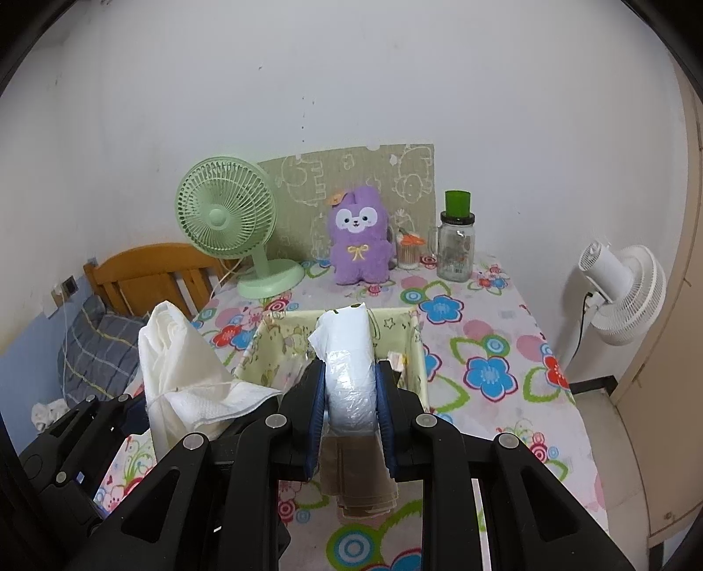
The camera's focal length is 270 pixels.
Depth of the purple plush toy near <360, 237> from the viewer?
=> 558 millimetres
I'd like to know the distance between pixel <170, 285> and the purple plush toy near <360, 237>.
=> 726 millimetres
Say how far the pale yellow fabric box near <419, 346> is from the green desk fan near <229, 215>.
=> 400 millimetres
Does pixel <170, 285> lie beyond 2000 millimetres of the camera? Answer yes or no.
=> no
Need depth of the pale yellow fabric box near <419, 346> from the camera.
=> 271 millimetres
